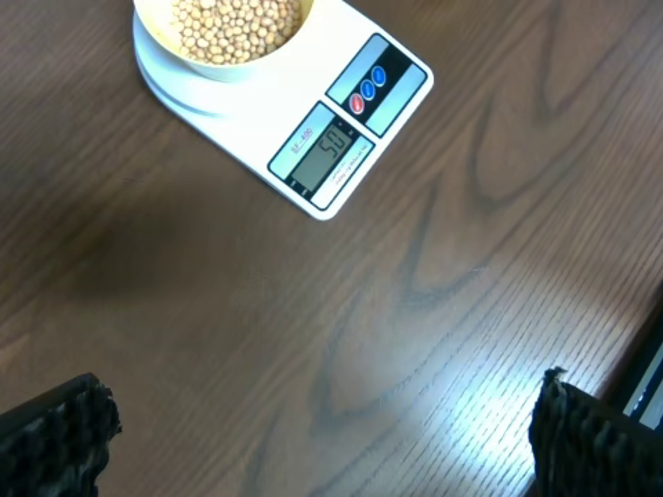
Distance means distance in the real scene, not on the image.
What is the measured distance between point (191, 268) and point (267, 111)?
133 mm

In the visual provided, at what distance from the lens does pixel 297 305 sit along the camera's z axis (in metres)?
0.34

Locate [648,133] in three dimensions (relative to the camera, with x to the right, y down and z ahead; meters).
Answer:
(0.268, -0.098, 0.378)

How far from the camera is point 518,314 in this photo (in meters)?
0.35

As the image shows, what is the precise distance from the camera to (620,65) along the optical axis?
386 millimetres

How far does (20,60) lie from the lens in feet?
1.18

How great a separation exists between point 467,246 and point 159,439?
0.28 m

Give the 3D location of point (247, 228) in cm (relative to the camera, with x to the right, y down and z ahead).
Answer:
(-6.5, -1.6, 35.0)

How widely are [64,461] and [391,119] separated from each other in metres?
0.32

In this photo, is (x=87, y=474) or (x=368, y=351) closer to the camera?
(x=87, y=474)

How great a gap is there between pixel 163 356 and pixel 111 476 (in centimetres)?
9.2

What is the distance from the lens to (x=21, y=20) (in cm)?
36.4

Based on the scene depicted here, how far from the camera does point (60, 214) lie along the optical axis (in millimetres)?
344

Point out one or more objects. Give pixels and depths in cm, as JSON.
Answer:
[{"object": "grey display", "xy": [323, 149], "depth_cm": 34.3}]

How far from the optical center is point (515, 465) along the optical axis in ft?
1.11

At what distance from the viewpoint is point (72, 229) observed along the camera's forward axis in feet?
1.12

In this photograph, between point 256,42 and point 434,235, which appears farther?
point 434,235

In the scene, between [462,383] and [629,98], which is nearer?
[462,383]
